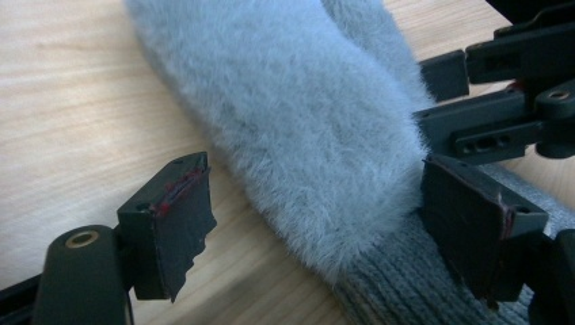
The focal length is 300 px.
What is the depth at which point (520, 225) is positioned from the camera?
0.06 meters

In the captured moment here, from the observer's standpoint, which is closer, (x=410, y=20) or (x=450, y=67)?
(x=450, y=67)

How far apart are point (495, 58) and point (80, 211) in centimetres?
18.5

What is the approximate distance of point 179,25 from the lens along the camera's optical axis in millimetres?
98

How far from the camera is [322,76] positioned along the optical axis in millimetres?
97

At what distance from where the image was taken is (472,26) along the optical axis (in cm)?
29.0

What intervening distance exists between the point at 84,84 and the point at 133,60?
2.6 centimetres

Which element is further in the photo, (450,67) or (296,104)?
(450,67)

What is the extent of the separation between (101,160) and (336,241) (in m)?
0.10

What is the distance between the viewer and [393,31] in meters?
0.12

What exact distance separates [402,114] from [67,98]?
138 millimetres

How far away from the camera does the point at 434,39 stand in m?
0.25

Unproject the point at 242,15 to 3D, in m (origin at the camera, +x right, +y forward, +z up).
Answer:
(-0.015, 0.098, 0.049)

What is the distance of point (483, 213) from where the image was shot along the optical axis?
6.8cm

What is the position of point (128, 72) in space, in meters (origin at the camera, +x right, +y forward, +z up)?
(-0.078, 0.143, 0.044)

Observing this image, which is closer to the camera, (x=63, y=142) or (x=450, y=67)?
(x=63, y=142)

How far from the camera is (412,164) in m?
0.10

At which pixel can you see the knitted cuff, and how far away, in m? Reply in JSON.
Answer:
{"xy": [399, 285], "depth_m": 0.090}
